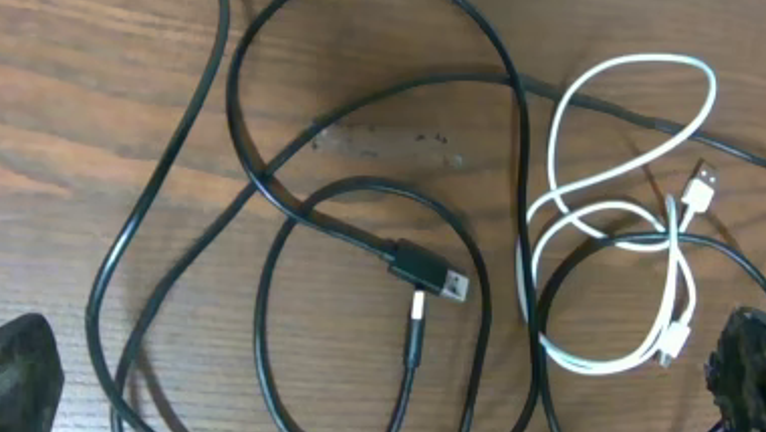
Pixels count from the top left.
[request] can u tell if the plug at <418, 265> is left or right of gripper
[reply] right
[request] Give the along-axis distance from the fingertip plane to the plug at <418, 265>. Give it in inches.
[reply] 7.3
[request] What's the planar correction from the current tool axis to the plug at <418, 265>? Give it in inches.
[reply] right by 0.7, down by 4.3
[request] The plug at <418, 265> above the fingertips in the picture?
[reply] yes
